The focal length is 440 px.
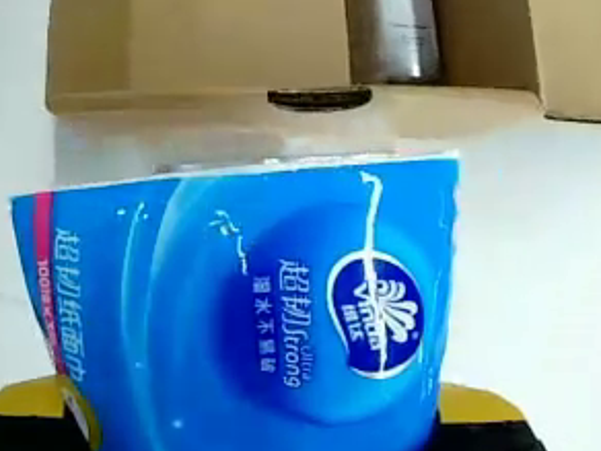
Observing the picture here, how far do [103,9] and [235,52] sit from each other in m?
0.068

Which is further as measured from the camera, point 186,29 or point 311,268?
point 186,29

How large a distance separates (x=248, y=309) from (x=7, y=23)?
0.714 feet

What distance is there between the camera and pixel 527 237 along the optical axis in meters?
0.228

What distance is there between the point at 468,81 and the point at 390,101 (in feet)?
0.231

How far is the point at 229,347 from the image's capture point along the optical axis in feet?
0.232

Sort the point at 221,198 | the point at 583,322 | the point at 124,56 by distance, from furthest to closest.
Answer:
the point at 583,322 > the point at 124,56 > the point at 221,198

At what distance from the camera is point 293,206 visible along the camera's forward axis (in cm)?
6.9

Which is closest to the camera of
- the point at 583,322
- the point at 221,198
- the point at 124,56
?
the point at 221,198

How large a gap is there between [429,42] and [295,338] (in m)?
0.154

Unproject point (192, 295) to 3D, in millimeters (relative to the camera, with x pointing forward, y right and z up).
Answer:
(70, -18, -12)

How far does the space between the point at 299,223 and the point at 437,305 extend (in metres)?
0.029

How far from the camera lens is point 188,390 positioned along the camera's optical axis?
0.071 m

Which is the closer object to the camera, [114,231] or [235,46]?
[114,231]

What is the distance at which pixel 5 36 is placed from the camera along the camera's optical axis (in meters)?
0.176

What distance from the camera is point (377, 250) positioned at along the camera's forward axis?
6.9cm

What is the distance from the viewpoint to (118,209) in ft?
0.228

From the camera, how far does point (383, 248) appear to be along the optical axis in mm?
69

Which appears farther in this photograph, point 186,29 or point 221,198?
point 186,29

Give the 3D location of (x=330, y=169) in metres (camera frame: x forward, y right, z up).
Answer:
(0.069, 0.005, 0.009)

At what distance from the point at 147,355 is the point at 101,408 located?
17mm

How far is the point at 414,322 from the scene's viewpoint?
0.072 m

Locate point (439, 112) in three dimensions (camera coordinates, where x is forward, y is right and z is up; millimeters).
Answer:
(133, 46, 36)
